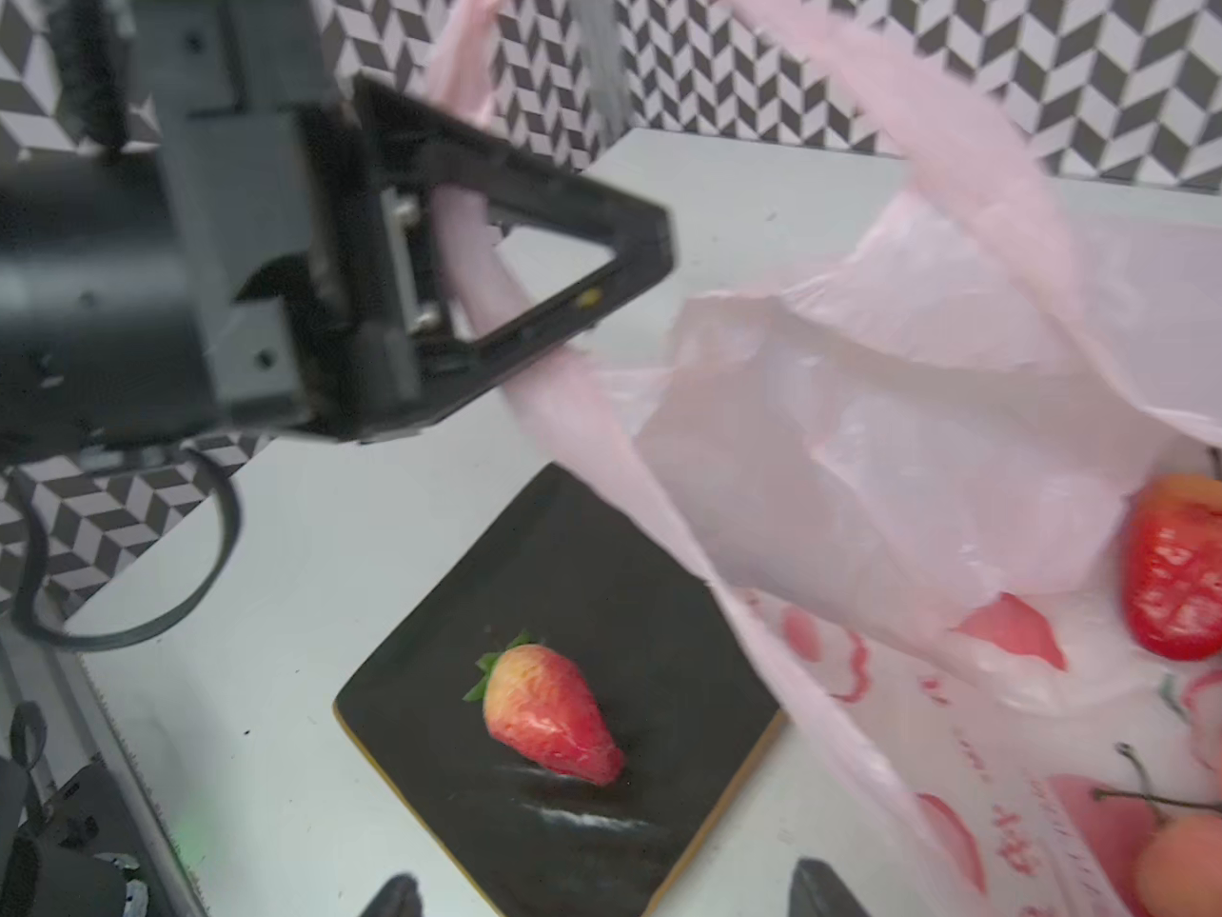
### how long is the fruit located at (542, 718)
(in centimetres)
~6.9 centimetres

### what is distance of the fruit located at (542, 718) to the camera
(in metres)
~0.269 metres

